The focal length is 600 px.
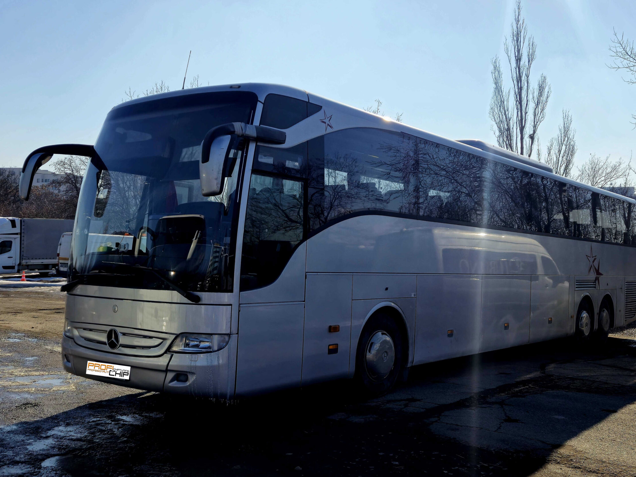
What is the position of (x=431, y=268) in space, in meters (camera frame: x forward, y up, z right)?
(8.31, -0.42, 1.58)

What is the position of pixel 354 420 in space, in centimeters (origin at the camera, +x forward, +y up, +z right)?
(621, -190, 39)

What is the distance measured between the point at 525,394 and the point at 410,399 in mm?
1662

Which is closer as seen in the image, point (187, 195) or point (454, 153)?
point (187, 195)

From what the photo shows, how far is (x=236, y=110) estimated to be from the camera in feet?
19.0

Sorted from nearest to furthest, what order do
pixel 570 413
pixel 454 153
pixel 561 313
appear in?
pixel 570 413
pixel 454 153
pixel 561 313

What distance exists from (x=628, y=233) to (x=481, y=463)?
41.7 ft

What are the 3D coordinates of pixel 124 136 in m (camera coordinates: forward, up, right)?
(6.31, 1.07, -2.03)

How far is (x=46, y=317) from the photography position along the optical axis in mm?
15643

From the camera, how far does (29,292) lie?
81.1 ft

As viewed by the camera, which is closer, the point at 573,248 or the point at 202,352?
the point at 202,352

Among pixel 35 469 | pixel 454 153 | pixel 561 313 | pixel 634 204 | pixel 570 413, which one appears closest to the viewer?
pixel 35 469

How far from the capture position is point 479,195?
9379 mm

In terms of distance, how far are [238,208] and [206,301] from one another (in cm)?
89

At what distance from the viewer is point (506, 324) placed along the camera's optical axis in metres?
10.1

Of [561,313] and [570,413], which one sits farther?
[561,313]

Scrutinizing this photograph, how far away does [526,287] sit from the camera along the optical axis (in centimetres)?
1070

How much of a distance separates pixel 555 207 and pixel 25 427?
396 inches

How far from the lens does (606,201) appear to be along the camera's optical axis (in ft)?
47.2

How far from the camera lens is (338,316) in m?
6.70

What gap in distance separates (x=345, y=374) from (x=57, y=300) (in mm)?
17434

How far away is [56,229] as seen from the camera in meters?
36.8

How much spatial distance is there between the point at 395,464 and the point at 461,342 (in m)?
4.42
